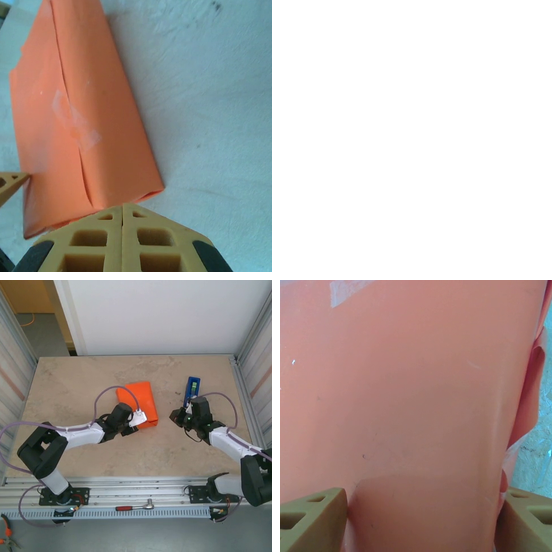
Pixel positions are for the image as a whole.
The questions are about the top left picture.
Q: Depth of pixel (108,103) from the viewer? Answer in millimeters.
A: 185 millimeters
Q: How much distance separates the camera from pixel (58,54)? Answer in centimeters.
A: 19.1 centimeters
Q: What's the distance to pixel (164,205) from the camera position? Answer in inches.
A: 7.9 inches
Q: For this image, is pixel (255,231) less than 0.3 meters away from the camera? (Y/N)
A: Y
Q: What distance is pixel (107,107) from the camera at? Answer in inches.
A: 7.2 inches
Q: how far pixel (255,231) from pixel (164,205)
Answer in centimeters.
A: 7.3 centimeters
